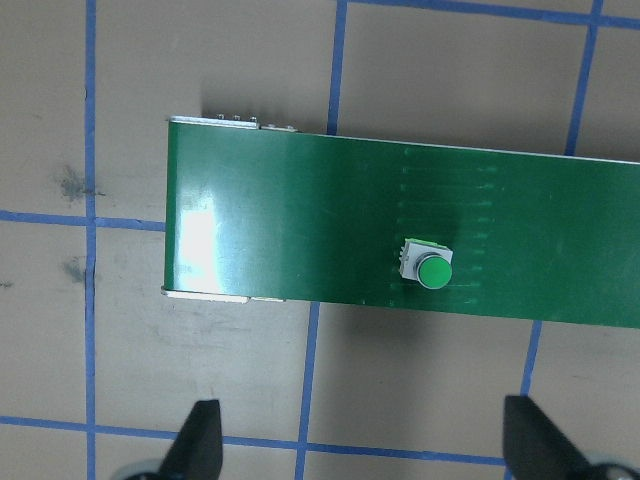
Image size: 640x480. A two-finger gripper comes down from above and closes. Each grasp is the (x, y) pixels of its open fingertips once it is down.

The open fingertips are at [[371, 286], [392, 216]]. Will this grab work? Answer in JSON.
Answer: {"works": false, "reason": "misses"}

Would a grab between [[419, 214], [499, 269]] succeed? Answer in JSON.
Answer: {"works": false, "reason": "slips"}

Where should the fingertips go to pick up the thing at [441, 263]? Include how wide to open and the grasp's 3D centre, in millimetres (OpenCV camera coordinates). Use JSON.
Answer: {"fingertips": [[389, 254], [454, 265]], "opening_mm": 58, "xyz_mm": [85, 20, 406]}

